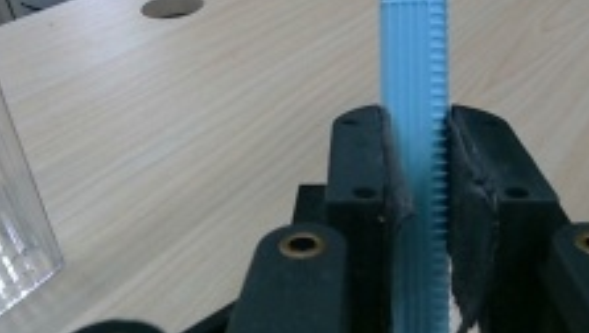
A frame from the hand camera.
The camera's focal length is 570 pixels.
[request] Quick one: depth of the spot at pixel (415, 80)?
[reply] 93 mm
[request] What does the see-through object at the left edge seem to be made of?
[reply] Clear plastic or glass
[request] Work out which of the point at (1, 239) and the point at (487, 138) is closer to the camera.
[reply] the point at (487, 138)
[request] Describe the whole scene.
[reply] A black gripper is holding a ribbed, light blue object upright between its two jaws. Below is a pale surface with a wood-grain look, with a transparent object at the left edge and a dark round hole near the top left.
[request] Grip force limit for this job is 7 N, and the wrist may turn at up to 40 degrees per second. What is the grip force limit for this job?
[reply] 7 N
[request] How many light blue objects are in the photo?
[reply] There is one light blue object.
